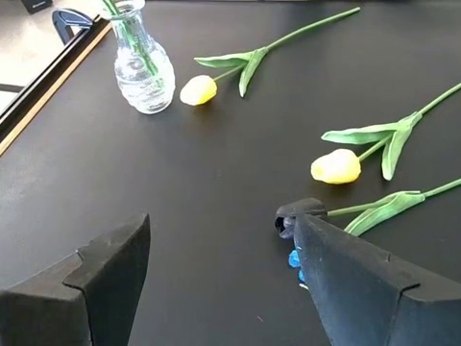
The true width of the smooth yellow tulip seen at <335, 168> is 4.4 centimeters.
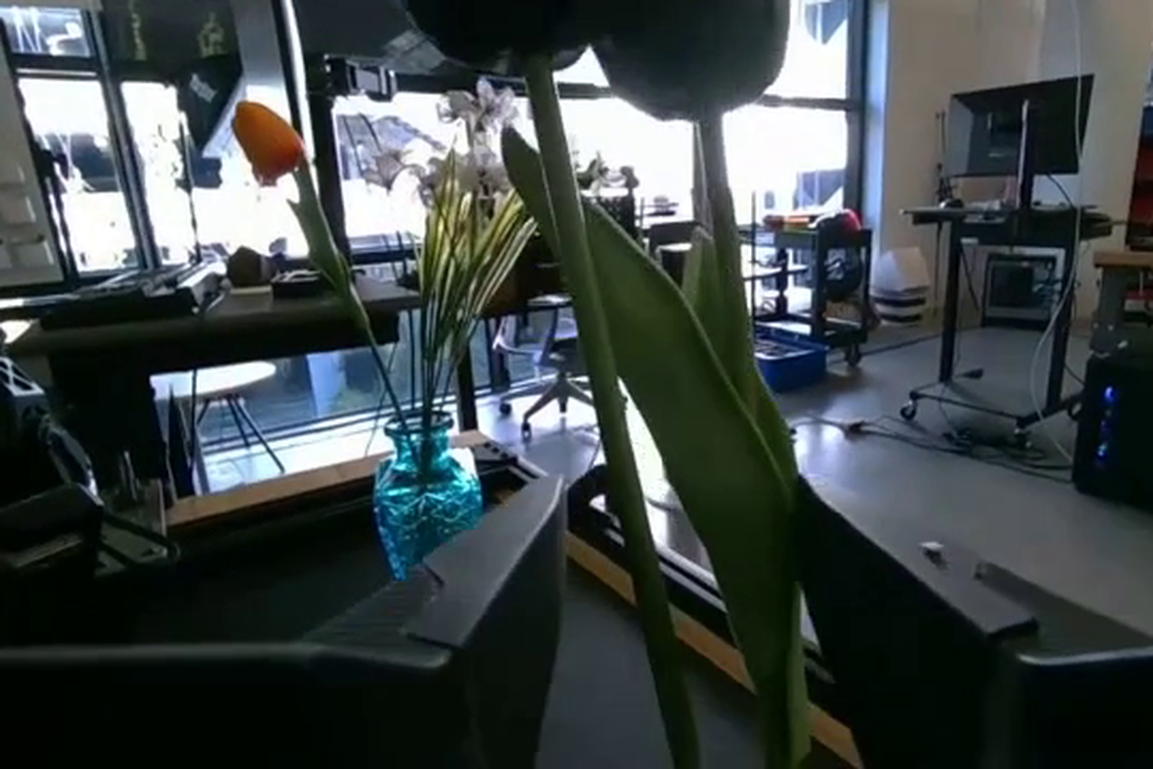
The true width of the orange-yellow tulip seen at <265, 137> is 3.0 centimeters.
